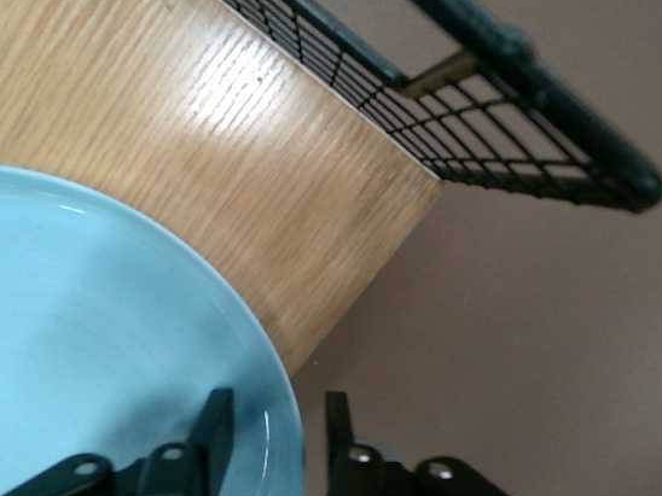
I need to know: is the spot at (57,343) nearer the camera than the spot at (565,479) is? Yes
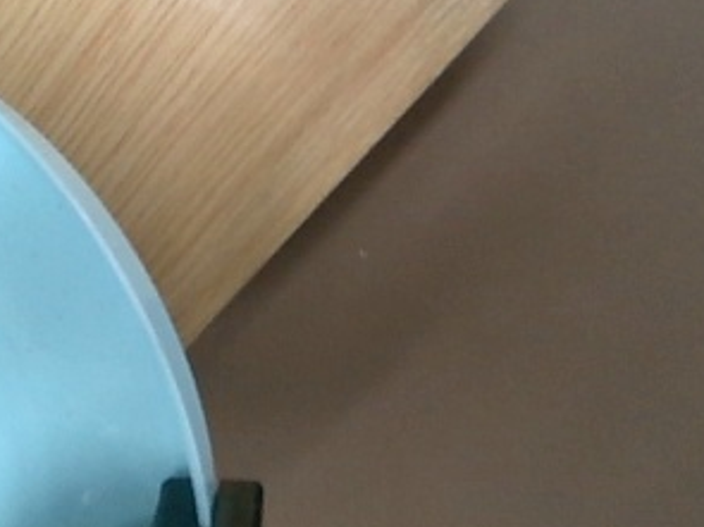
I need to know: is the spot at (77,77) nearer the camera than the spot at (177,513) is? No
